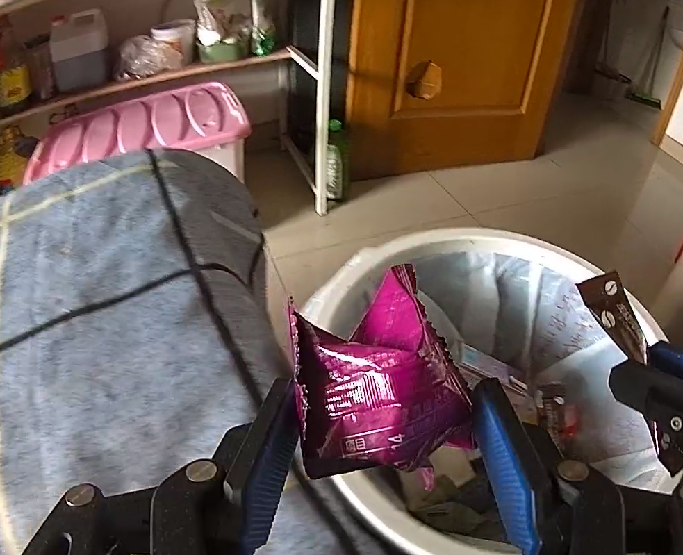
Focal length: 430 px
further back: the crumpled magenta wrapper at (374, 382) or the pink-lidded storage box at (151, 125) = pink-lidded storage box
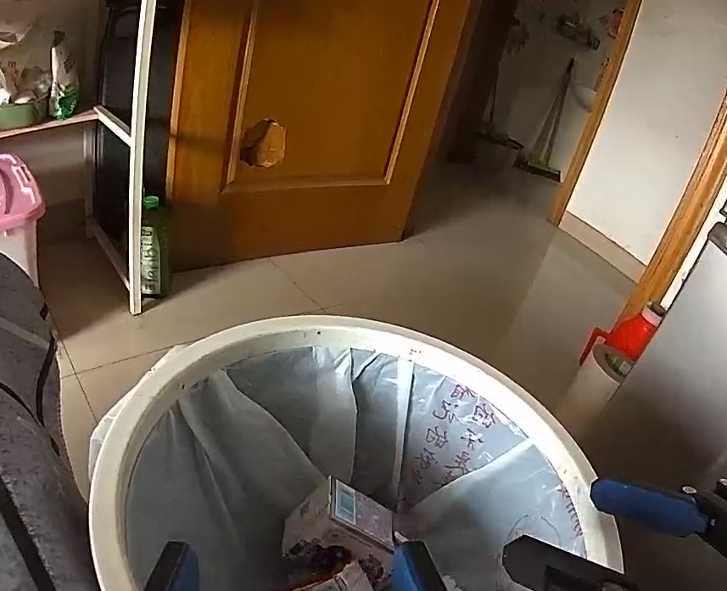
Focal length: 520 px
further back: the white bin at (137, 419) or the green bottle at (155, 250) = green bottle
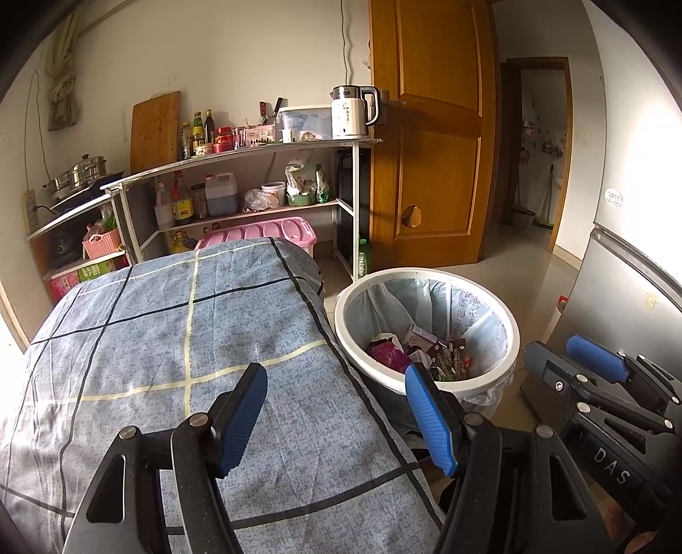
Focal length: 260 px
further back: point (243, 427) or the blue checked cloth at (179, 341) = blue checked cloth at (179, 341)
